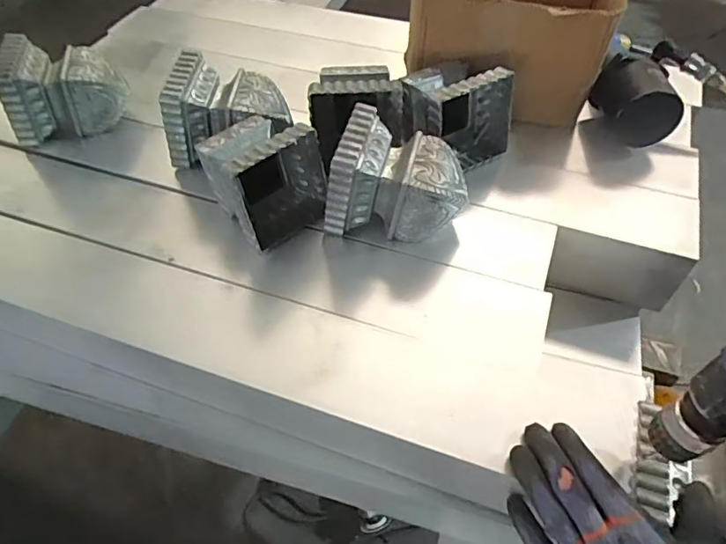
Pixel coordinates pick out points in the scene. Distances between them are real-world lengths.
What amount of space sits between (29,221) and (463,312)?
1.718ft

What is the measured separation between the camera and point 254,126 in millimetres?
584

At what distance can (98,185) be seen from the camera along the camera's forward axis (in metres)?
0.660

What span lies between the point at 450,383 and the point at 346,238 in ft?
0.655

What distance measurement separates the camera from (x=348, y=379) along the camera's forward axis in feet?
1.591

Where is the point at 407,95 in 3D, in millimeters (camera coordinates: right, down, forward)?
(54, -213, 629)

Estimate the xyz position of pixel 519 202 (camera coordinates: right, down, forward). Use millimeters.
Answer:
(202, -91, 676)

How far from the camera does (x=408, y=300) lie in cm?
54.0

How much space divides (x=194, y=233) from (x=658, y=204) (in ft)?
1.835

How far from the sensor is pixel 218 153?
1.842 feet

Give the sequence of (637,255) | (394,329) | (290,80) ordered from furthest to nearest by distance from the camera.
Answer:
(290,80) > (637,255) > (394,329)

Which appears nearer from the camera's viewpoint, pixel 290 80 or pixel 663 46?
pixel 663 46

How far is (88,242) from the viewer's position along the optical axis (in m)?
0.603

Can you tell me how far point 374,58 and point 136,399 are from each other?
0.621 meters

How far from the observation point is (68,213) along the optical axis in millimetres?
627

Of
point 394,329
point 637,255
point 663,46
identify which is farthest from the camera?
point 663,46

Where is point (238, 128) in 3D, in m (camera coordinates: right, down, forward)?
(-0.140, -0.161, 0.587)

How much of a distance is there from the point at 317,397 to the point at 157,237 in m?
0.278

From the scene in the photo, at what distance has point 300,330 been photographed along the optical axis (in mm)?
512

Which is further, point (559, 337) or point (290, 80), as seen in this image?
point (290, 80)

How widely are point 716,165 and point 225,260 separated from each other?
192.5 cm

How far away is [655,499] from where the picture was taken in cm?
40.9

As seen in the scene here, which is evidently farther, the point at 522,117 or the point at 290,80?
the point at 290,80
